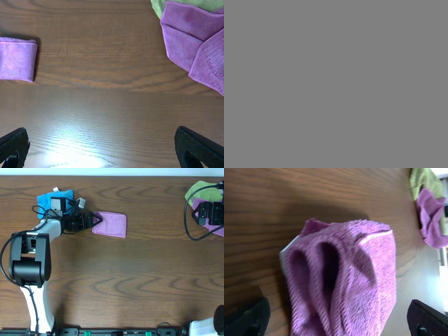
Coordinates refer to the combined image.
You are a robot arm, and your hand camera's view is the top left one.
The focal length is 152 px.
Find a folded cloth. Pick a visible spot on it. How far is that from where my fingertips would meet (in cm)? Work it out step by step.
Where the fingertips would meet: pixel (98, 138), depth ≈ 9.5 cm
Folded cloth: pixel (8, 58), depth ≈ 39.6 cm
Forward = object depth − fingertip depth = 39.6 − 9.5 = 30.1 cm
Right of the fingertips ≈ -23.7 cm
Down from the fingertips ≈ -9.9 cm
Straight-line distance = √(forward² + right² + down²) = √(30.1² + (-23.7)² + (-9.9)²) = 39.6 cm
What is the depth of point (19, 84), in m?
0.423
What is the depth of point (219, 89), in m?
0.307
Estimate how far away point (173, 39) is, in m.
0.336
